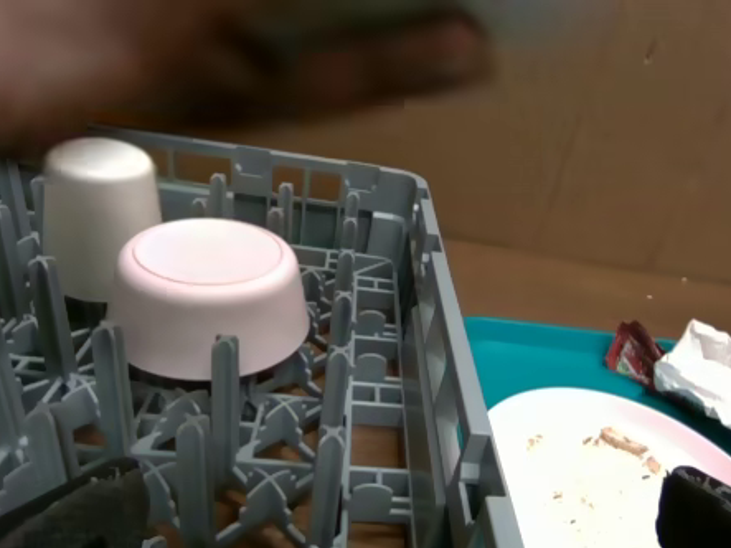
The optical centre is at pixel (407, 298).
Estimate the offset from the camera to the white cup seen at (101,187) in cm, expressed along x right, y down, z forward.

-17.8, -6.5, 31.3

